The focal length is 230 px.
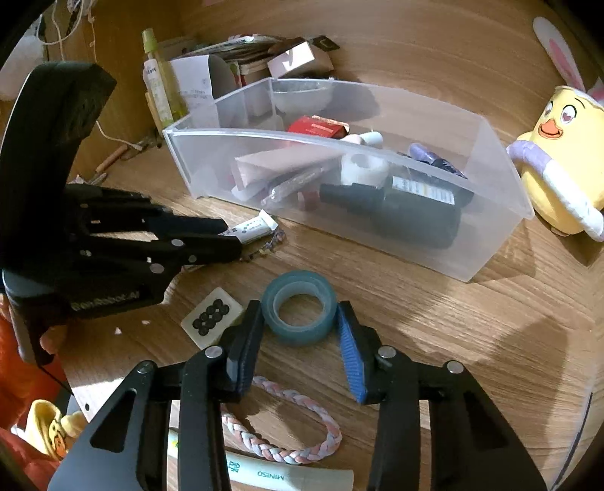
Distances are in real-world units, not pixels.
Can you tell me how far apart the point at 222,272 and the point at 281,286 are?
5.4 cm

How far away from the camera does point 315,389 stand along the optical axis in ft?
0.346

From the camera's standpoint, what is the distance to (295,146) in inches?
4.62

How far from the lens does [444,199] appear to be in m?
0.097

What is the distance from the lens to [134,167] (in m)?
0.295

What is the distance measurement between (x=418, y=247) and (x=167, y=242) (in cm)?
14.8

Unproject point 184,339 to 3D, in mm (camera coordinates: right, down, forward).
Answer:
(-71, 55, 127)

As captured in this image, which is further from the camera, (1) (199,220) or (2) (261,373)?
(1) (199,220)

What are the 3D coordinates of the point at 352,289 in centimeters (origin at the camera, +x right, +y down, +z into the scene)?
(3.3, 2.4, 14.0)

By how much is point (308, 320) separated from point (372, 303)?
0.129 ft

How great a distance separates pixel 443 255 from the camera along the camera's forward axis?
126 millimetres

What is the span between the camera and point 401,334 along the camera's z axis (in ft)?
0.389

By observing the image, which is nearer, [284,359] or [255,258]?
[284,359]

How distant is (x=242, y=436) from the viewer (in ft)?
0.286

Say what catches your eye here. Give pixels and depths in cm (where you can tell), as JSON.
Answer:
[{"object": "bin", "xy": [491, 227], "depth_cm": 9.1}, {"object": "mahjong tile", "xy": [211, 315], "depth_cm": 11.8}, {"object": "MINISO tube", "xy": [264, 474]}, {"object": "braided band", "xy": [286, 454]}, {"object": "blue tape roll", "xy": [299, 307], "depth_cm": 13.6}, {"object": "spray bottle", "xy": [159, 76], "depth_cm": 23.4}]

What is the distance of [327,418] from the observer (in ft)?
0.293

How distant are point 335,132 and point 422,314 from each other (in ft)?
0.602

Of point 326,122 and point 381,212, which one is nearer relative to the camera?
point 381,212
